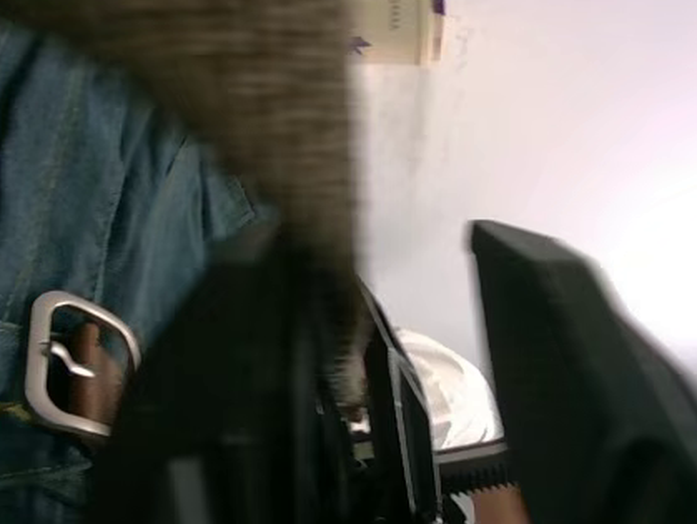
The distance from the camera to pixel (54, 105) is 19.8 cm.
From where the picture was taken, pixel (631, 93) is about 84.0 cm away.
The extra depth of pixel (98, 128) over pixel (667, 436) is 16.1 cm.
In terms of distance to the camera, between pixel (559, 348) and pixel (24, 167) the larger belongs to pixel (24, 167).
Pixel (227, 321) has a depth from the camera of 7.1 cm.
